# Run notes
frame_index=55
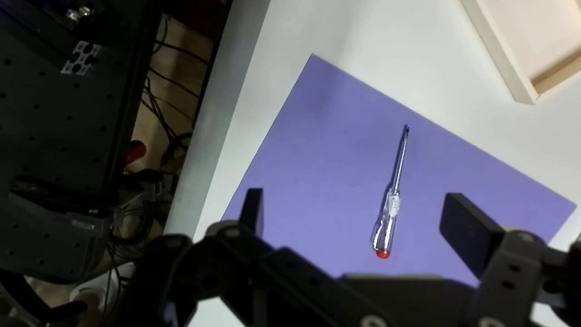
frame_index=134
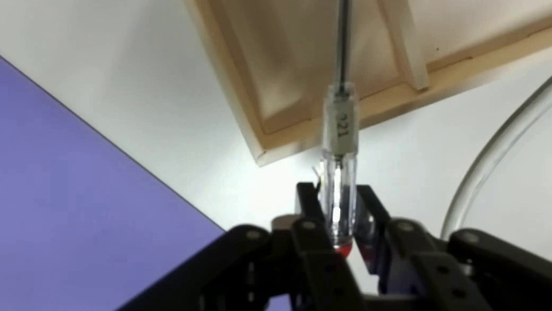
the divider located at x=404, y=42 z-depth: 19 centimetres.
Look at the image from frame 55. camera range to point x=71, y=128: 30 centimetres.
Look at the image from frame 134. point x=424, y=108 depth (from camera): 22 centimetres.
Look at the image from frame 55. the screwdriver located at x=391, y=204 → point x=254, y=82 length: 19 centimetres.
